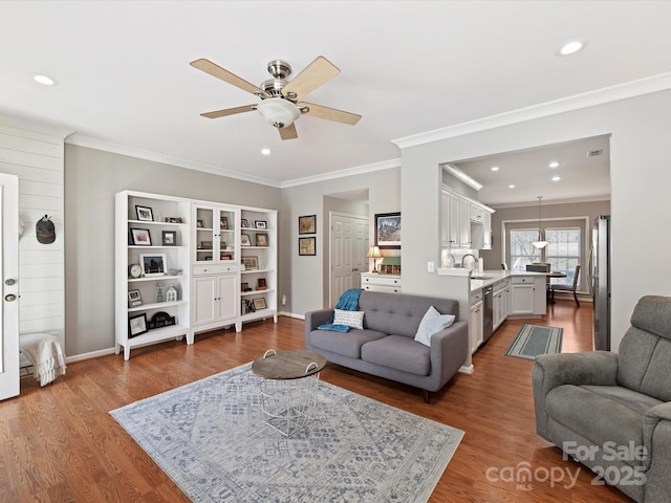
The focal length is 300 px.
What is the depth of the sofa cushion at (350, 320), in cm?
365.8
